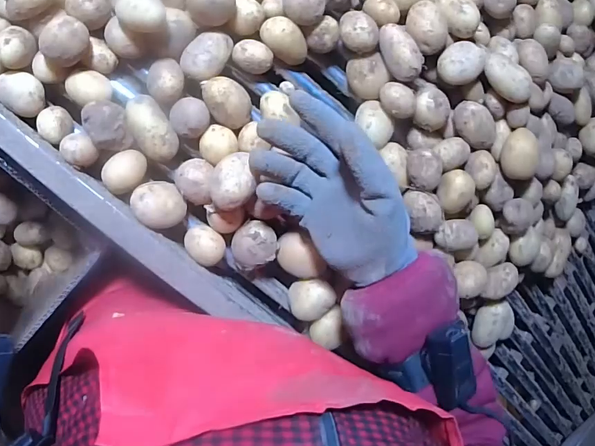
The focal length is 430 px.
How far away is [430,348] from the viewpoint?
323 mm

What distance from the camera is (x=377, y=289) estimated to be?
0.341 meters

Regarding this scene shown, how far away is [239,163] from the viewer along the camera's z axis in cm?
34.3

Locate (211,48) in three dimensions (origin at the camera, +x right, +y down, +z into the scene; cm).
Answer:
(-7.1, -15.7, 35.5)

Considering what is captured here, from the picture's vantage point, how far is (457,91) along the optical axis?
16.15 inches

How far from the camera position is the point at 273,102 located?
386mm

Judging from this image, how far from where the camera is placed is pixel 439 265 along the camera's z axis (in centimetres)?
33.3

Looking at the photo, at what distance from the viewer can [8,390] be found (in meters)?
0.380

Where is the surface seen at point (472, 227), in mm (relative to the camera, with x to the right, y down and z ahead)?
(191, 8, 432)

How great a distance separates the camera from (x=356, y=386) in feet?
0.726

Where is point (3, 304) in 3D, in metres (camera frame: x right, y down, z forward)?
(-0.436, 0.137, 0.530)

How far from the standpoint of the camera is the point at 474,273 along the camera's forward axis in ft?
1.432
